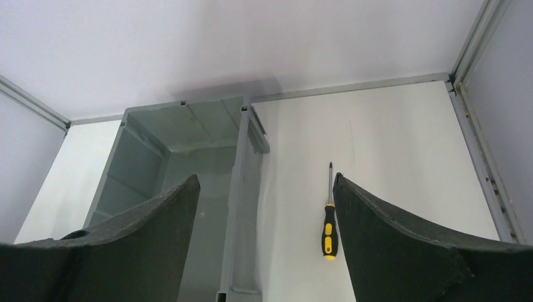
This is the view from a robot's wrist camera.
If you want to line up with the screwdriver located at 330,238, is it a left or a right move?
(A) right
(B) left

A

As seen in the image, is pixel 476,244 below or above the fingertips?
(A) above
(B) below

B

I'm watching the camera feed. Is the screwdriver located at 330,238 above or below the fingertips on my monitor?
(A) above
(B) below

B

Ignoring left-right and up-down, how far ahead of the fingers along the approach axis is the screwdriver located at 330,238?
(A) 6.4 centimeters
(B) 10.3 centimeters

B

